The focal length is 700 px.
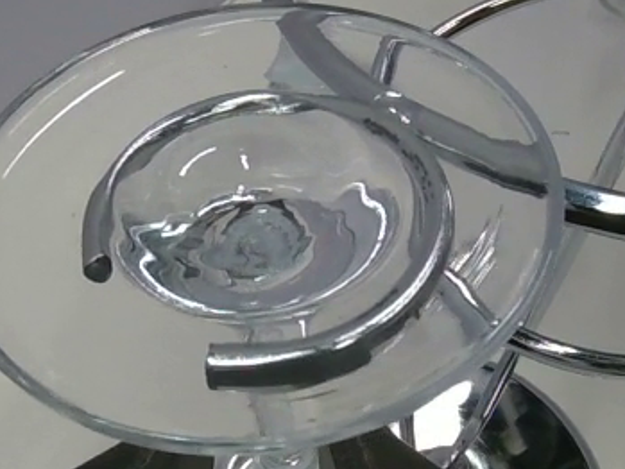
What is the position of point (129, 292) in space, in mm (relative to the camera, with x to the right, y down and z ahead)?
(-21, 7, 80)

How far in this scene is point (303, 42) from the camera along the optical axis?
100mm

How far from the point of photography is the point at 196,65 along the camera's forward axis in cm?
9.9

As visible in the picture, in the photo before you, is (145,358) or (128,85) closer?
(145,358)

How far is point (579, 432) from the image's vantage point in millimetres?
316

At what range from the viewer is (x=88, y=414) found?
0.07 m

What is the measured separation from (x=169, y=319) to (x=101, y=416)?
1.4cm

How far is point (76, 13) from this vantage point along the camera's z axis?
0.43 meters

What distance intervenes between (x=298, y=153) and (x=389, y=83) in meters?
0.01

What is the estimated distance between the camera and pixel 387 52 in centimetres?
9.8

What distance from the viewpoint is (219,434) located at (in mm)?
69

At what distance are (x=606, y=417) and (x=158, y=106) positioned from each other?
0.991 ft

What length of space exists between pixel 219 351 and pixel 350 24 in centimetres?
5.1

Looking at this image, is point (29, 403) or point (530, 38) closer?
point (29, 403)

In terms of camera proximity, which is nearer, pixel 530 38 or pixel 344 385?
pixel 344 385

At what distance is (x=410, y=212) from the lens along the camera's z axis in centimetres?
8.5

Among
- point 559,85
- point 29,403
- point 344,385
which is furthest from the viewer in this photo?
point 559,85

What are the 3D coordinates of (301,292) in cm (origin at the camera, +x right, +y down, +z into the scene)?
(-0.1, 0.7, 8.1)

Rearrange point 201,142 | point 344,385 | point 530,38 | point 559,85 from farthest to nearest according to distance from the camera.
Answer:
point 530,38
point 559,85
point 201,142
point 344,385

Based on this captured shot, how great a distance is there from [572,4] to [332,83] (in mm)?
554

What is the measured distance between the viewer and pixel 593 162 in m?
0.46

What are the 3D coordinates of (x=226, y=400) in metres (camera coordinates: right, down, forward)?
(-0.009, 0.017, 0.072)

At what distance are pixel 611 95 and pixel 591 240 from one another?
0.14m
